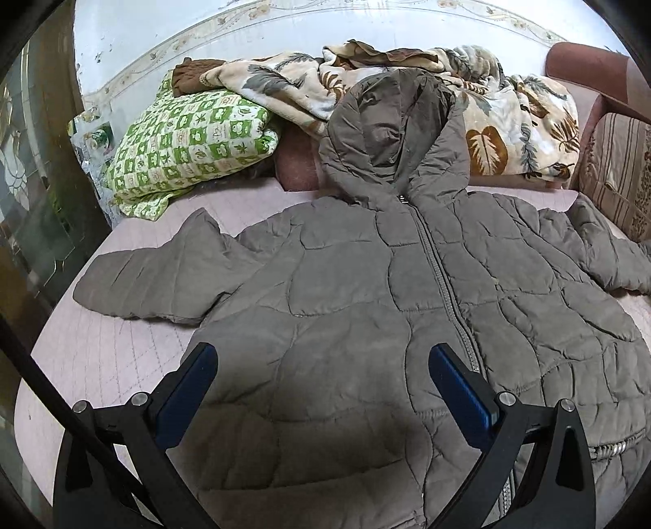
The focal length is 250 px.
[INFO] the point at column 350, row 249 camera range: 280 mm
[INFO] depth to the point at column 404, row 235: 292 mm
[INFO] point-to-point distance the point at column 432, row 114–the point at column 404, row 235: 283 mm
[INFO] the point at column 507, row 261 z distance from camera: 229 mm
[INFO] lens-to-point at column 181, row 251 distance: 261 mm
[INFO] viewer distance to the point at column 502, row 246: 248 mm
